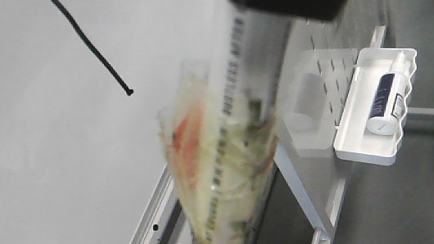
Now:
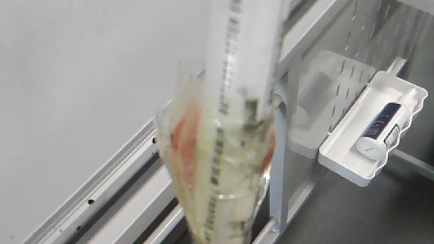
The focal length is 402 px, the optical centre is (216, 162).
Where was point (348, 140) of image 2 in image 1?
[358, 126]
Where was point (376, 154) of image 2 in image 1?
[390, 129]
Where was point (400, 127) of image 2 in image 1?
[402, 94]
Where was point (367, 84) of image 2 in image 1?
[354, 67]
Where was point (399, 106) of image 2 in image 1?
[392, 75]
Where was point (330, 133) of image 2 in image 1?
[338, 127]
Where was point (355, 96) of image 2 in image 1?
[347, 82]
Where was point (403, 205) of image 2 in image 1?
out of view
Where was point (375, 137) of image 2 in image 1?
[382, 115]
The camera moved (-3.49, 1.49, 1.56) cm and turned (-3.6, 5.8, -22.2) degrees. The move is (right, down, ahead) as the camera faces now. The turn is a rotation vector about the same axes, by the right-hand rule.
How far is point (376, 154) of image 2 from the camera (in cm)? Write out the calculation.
Match in image 1: (390, 129)
Lens distortion: small
Corrected for the turn = (390, 129) rotated by (3.6, -5.8, 22.2) degrees = (349, 164)
Shift in x = 349 - 376 = -27 px
Pixels from centre = 349 - 216 = 133 px
Depth = (focal length × move right - pixels from centre × move ahead) / shift = (402 × (-3.49) - 133 × 1.56) / (-27) = (-1402.98 - 207.48) / (-27) = -1610.46 / (-27) = 59.6 cm
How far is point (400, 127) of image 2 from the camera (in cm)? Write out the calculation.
Match in image 1: (402, 94)
Lens distortion: small
Corrected for the turn = (402, 94) rotated by (3.6, -5.8, 22.2) degrees = (373, 137)
Shift in x = 373 - 400 = -27 px
Pixels from centre = 373 - 216 = 157 px
Depth = (focal length × move right - pixels from centre × move ahead) / shift = (402 × (-3.49) - 157 × 1.56) / (-27) = (-1402.98 - 244.92) / (-27) = -1647.9 / (-27) = 61.0 cm
